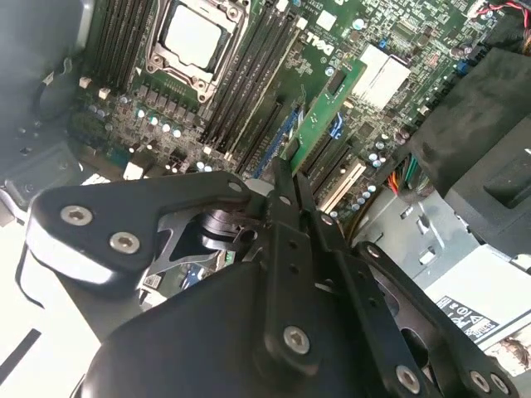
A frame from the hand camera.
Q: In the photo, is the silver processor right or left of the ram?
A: left
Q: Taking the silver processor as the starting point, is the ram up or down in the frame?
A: down
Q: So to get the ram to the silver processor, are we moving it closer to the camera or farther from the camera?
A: farther
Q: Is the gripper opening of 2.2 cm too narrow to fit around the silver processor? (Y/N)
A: Y
